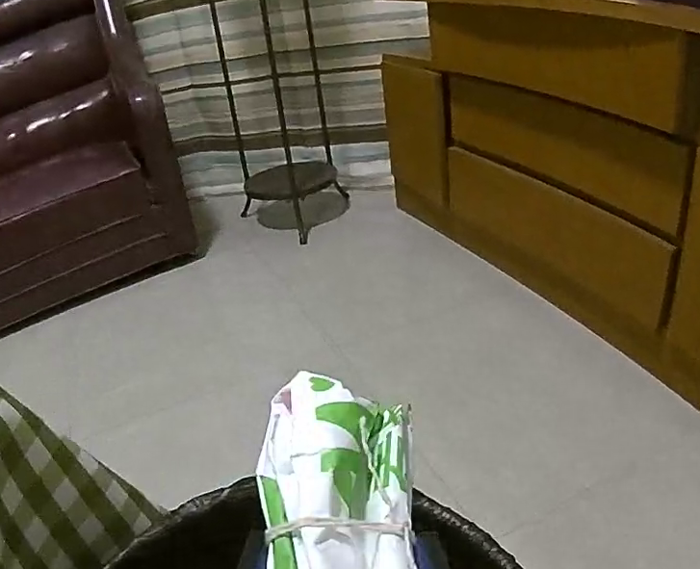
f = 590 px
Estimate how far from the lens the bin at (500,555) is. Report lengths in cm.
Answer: 22.8
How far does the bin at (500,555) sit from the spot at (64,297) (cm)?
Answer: 156.6
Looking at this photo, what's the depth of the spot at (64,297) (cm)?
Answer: 153.2
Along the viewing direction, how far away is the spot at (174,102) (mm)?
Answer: 1983
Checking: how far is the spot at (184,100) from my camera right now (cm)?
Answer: 197.7
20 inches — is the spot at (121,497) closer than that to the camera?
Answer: yes
